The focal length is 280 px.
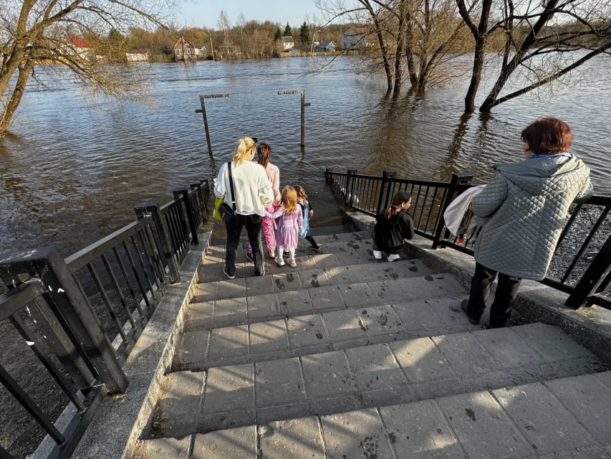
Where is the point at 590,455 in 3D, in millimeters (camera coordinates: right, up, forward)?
(1516, -1211, 1650)

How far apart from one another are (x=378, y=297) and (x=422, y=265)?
123 cm

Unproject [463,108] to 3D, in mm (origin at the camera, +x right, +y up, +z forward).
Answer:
(9788, 7564, 18647)

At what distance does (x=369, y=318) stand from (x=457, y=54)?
23.5m

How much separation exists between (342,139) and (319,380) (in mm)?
13660

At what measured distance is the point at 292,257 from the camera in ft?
13.7

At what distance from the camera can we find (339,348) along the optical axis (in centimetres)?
254

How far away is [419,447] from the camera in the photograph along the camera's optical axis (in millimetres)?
1665

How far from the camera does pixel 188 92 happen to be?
26.1 metres

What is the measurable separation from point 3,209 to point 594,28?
66.8ft

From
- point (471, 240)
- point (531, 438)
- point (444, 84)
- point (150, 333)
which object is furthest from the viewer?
point (444, 84)

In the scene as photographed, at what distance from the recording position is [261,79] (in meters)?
33.3

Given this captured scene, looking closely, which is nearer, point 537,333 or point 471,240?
point 537,333

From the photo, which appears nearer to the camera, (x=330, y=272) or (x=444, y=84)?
(x=330, y=272)

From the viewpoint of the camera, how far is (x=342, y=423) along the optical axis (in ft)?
5.70

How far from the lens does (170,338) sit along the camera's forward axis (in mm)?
2384

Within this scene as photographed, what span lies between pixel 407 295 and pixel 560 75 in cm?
1522

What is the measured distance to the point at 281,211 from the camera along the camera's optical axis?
397 centimetres

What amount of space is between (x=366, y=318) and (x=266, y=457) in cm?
149

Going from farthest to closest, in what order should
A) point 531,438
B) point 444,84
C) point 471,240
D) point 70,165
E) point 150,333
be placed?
point 444,84 → point 70,165 → point 471,240 → point 150,333 → point 531,438

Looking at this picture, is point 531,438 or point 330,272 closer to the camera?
point 531,438

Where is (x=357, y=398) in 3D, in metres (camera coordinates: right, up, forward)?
(0.35, -1.17, 2.02)

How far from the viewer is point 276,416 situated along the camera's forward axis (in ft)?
6.31
